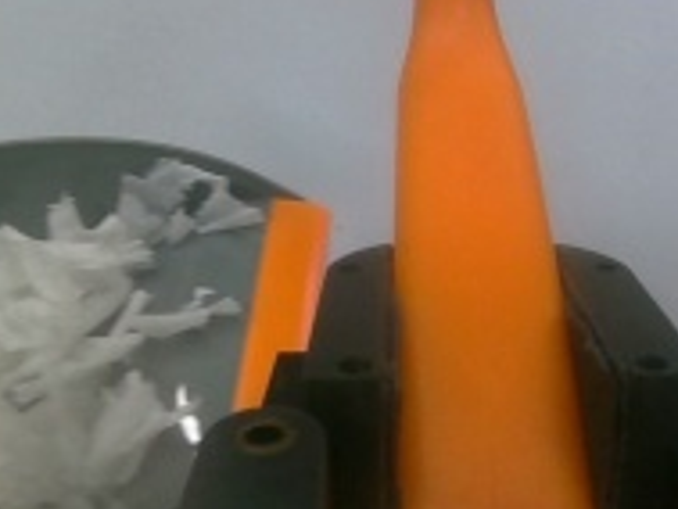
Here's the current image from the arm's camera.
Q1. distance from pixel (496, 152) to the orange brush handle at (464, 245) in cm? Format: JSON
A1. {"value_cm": 3.0}

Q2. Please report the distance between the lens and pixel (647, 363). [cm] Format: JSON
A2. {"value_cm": 7.7}

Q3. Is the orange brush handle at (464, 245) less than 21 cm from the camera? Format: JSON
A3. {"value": true}

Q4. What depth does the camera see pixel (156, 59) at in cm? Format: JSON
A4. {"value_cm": 29.3}

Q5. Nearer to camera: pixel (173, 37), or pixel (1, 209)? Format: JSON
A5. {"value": "pixel (1, 209)"}

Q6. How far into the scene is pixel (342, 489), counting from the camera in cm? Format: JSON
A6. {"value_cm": 8.0}

